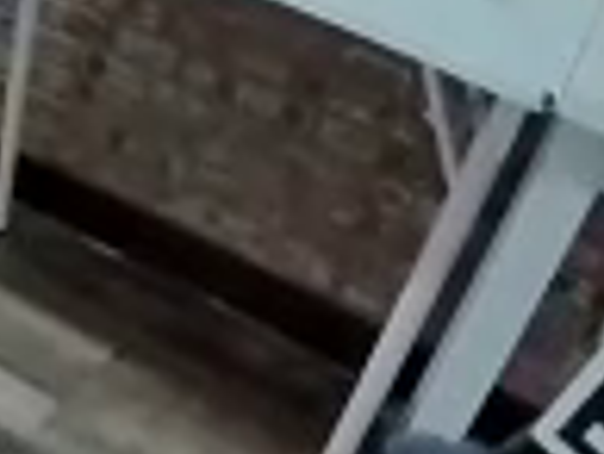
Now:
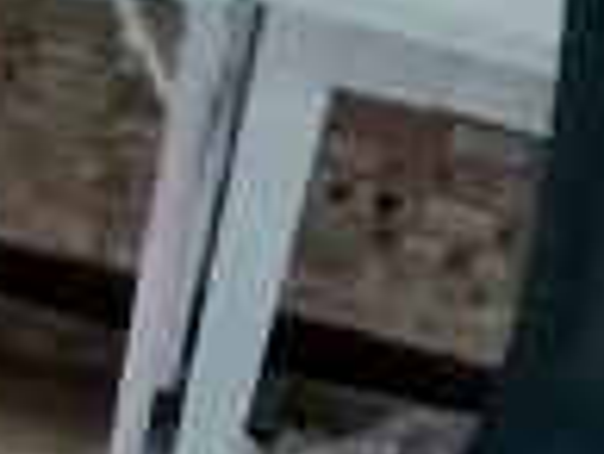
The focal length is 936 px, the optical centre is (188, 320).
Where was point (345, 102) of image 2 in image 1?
[603, 210]
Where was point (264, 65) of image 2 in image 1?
[541, 165]
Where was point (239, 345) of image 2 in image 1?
[455, 401]
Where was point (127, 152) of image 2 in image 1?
[382, 208]
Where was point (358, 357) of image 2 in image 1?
hidden
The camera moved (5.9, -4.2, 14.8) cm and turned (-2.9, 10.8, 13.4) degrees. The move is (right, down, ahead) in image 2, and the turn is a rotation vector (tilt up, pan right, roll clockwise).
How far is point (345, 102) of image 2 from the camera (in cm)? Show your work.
Same point in image 1: (603, 210)
Lens distortion: too large to triangulate
Estimated depth ≈ 116.0 cm
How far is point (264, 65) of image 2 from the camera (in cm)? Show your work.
Same point in image 1: (541, 165)
Lens distortion: too large to triangulate
Estimated depth ≈ 57.3 cm
